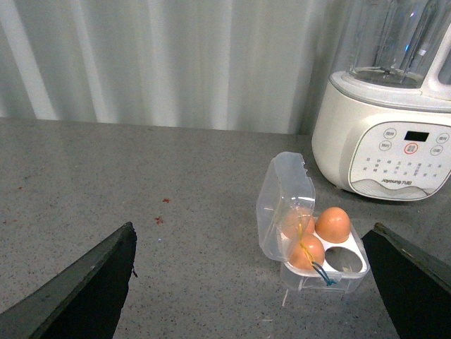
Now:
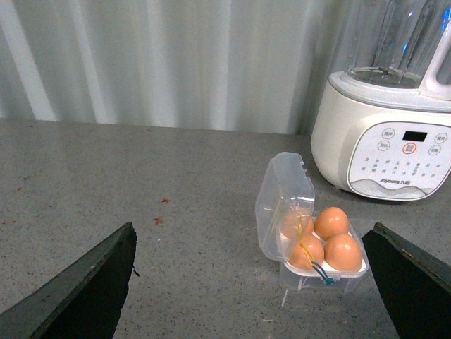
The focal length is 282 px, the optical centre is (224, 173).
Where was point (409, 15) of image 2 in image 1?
[411, 15]
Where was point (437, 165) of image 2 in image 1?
[439, 165]
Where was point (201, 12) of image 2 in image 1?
[203, 11]
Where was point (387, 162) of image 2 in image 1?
[389, 162]
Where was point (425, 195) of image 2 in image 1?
[426, 195]
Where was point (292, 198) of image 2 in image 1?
[293, 198]
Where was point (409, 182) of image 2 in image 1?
[411, 182]
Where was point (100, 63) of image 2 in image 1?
[101, 63]
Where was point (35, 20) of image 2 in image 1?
[36, 19]
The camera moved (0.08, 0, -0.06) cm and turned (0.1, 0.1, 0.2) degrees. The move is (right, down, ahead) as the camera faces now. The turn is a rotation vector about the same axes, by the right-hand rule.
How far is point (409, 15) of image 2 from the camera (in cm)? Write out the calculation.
In image 1: (411, 15)
Lens distortion: small
With the camera's turn undone = (411, 15) rotated by (-0.1, -0.1, -0.2) degrees = (410, 15)
Parallax in x = 410 - 409 = 1 px, too small to triangulate
Depth ≈ 42.7 cm
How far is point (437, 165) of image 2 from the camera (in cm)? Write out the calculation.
In image 1: (439, 165)
Lens distortion: small
With the camera's turn undone = (439, 165) rotated by (-0.1, -0.1, -0.2) degrees = (438, 165)
Parallax in x = 438 - 437 = 1 px, too small to triangulate
Depth ≈ 41.7 cm
